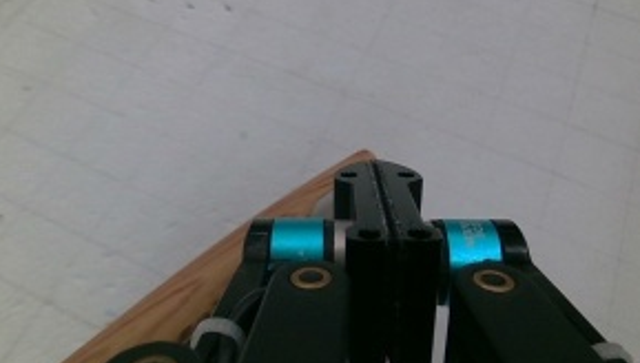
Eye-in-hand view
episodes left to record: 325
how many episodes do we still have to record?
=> There are 325 episodes left to record.
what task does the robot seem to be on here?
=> Unclear, no obvious task underway
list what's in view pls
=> A black gripper with shiny blue parts, a brown wooden piece, and a pale surface with faint grid lines.
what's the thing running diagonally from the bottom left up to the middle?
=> It looks like a brown piece of wood with a straight edge and a pointed corner.
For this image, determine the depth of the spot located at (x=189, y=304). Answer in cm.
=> 9.7 cm
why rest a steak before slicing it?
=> Resting lets the juices settle so less runs out when you cut it.
